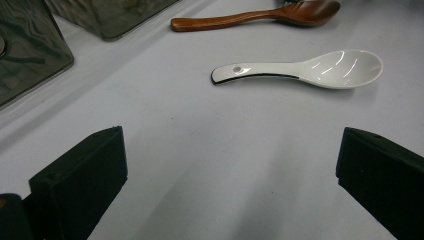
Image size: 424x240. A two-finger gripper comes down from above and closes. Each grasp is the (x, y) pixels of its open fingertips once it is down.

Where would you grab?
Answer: [[288, 59], [294, 96]]

